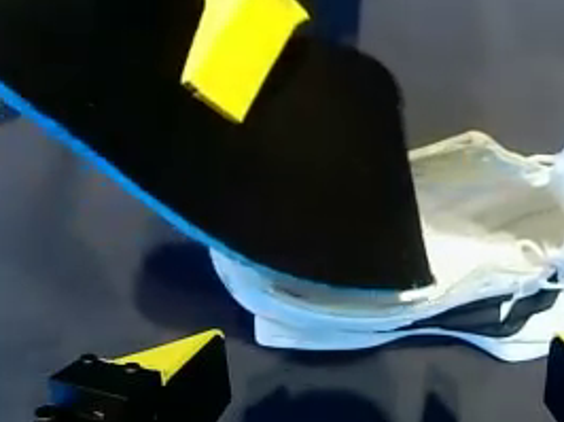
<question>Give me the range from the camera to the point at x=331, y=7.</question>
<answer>It's 36.8 centimeters away.</answer>
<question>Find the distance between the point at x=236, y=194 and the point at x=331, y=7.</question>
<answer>~31.2 centimeters</answer>
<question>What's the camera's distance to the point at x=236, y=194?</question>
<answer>11.7 centimeters.</answer>
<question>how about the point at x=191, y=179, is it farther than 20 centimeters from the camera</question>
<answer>No.</answer>
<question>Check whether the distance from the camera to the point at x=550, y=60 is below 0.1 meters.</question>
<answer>No.</answer>
